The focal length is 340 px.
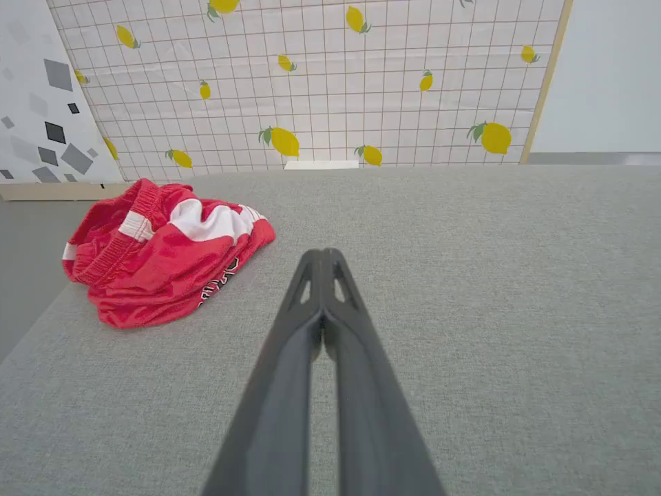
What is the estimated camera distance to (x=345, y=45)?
0.804 m

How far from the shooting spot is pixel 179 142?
38.88 inches

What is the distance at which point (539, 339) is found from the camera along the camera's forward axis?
249 mm

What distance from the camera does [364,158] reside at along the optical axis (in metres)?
0.990

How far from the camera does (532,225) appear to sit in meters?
0.349

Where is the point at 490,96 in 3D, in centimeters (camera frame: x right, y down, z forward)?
(40.8, -38.8, 86.4)

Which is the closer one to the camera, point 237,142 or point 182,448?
point 182,448

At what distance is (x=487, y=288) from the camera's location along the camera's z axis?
0.936 feet

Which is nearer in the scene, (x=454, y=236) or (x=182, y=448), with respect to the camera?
(x=182, y=448)

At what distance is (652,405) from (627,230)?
0.628 feet

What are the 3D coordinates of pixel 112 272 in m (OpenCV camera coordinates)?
(-0.187, 0.021, 0.276)

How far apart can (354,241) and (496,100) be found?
76.3 cm

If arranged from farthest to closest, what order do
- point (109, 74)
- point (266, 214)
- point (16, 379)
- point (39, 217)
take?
1. point (39, 217)
2. point (109, 74)
3. point (266, 214)
4. point (16, 379)

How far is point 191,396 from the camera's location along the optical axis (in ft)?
0.751

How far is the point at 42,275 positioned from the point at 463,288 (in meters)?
1.079

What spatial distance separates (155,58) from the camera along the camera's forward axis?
0.833m

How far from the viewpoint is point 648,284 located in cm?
28.3

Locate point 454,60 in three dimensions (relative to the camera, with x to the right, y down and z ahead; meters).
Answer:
(0.301, -0.458, 0.817)

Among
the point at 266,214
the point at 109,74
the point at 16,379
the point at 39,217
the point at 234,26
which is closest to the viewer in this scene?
the point at 16,379

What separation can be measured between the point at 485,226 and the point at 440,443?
0.220m

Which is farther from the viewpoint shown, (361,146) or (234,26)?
(361,146)

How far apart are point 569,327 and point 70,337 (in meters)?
0.403

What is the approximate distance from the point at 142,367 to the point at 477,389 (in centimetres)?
23.8
